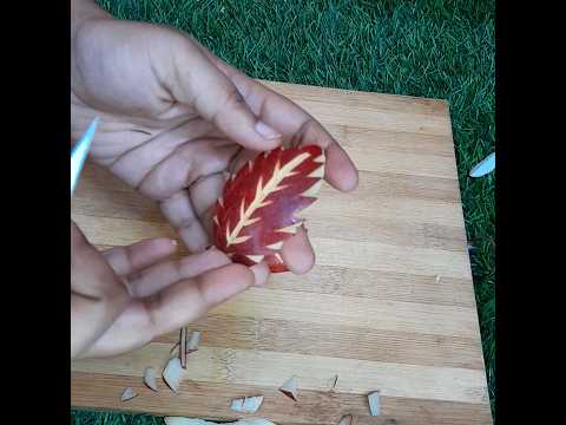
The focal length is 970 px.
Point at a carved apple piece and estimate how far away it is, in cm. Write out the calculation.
Position in the image: (267, 204)
Edges: (230, 256), (309, 145)
Apparent size = √((309 − 230)² + (256 − 145)²) = 136 px
Actual size ≈ 6.8 cm
Depth = focal length × actual size ÷ apparent size = 970 × 6.8 ÷ 136 = 48.5 cm
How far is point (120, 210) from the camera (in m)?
0.58
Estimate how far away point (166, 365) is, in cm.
53.7
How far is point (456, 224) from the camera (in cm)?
60.0
